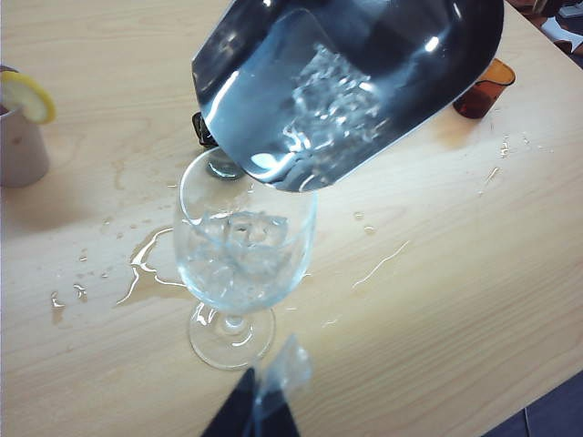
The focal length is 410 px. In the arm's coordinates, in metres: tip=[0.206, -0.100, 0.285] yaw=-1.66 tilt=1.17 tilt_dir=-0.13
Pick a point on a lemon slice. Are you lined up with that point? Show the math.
Lemon slice: pixel (23, 93)
Spot straight below the gripper: below the image
Gap right in the image ≈ -0.201 m
Gap up in the image ≈ 0.244 m
Image right, in the arm's axes = (cos(yaw), sin(yaw)) = (cos(-1.66), sin(-1.66)) = (-0.089, -0.996)
Image up, in the arm's axes = (-sin(yaw), cos(yaw)) = (0.996, -0.089)
Move = gap right × image right + gap up × image up = -0.201 × (-0.089, -0.996) + 0.244 × (0.996, -0.089) = (0.261, 0.178) m
New position = tip + move = (0.206, -0.100) + (0.261, 0.178) = (0.467, 0.078) m
Distance to move = √(0.261² + 0.178²) = 0.316 m
Lined up (within 0.02 m)? 0.316 ≥ 0.02, so no
